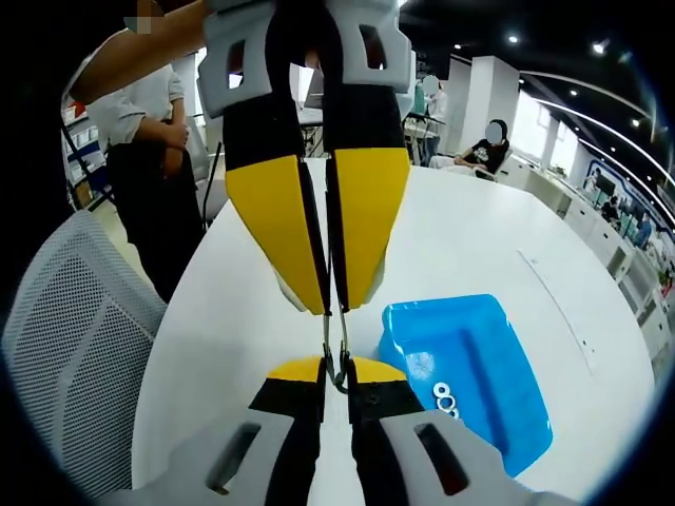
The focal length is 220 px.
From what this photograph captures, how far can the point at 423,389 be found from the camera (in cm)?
16.0

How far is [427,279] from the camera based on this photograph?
0.269 metres

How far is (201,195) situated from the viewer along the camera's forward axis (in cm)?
111.3

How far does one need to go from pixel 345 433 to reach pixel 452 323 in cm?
14.4

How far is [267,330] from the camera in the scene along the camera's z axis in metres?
0.200

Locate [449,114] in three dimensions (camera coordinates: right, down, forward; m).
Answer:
(2.166, -2.816, 3.339)

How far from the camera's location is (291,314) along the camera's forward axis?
21.8 cm

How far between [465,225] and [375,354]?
336mm

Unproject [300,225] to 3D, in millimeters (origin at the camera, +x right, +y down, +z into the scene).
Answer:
(-11, -9, 59)

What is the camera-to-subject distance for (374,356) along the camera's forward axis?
188 millimetres

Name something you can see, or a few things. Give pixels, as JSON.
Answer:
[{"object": "thin metal tweezers", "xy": [344, 329]}, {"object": "mesh chair", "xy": [74, 337]}]

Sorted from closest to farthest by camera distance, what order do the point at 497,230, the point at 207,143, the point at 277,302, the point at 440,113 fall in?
1. the point at 277,302
2. the point at 497,230
3. the point at 440,113
4. the point at 207,143

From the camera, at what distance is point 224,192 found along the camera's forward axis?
1.148 meters

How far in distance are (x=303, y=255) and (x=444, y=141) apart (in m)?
4.794

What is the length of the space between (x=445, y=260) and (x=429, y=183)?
0.338m

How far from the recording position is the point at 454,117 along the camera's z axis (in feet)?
11.055

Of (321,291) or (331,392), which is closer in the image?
(321,291)

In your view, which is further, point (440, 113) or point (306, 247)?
point (440, 113)
